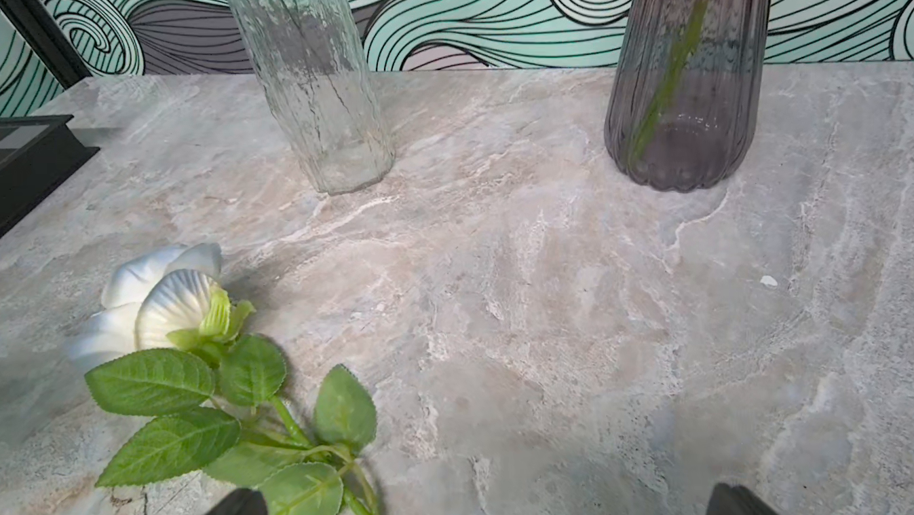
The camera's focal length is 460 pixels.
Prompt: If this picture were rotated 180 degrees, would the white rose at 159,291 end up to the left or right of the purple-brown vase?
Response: Right.

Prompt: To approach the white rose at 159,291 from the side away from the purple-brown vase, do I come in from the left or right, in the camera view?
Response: Left.

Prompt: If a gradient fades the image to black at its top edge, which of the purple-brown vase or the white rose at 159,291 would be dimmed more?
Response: The purple-brown vase.

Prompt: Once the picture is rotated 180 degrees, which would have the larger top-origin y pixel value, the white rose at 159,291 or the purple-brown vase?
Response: The purple-brown vase.

